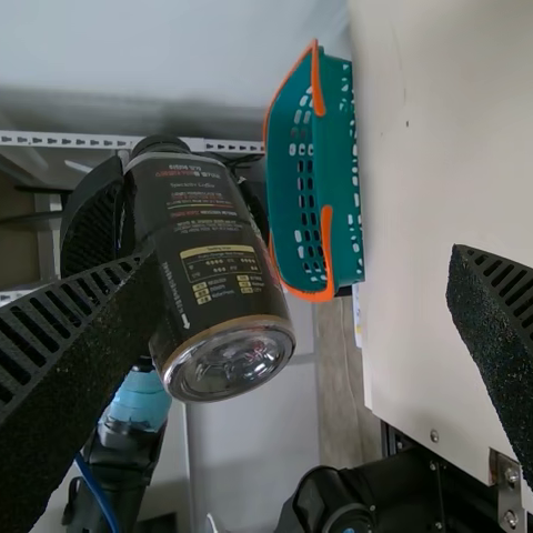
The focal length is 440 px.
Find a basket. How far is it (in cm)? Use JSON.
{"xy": [341, 182], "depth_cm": 60.0}
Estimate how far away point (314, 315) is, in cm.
303.2
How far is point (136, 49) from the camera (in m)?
0.831
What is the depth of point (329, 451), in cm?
300.4
